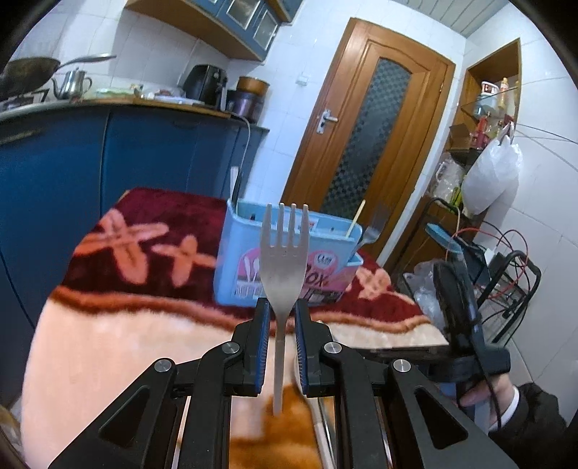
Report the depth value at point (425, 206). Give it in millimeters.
642 millimeters

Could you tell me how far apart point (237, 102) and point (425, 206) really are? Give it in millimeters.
1255 millimeters

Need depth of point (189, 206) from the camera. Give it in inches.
16.6 inches

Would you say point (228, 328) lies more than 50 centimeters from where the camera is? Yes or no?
no

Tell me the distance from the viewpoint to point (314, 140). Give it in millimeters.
1355 millimeters

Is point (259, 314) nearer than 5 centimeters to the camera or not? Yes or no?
no

